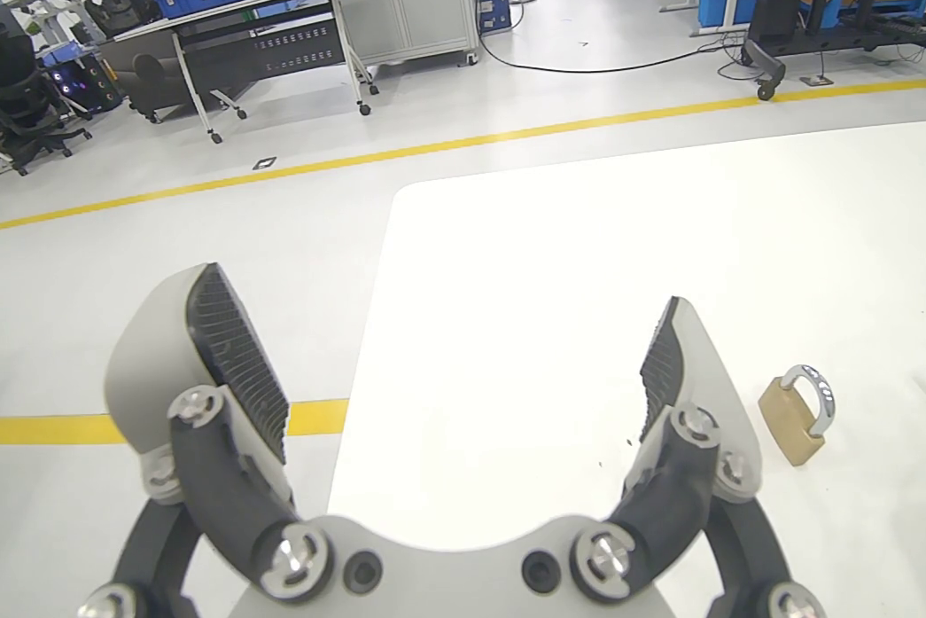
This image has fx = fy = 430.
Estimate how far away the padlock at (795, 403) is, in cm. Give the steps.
Physical size ≈ 4.3 cm
Edge pixels: (779, 377), (822, 445)
Size in the image = sqrt((822 - 779)^2 + (445 - 377)^2) = 80 px
Depth = focal length * physical size / size in the image = 430 * 4.3 / 80 = 23.1 cm
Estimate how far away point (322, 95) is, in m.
3.226
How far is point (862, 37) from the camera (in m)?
1.981
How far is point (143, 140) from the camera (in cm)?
334.9
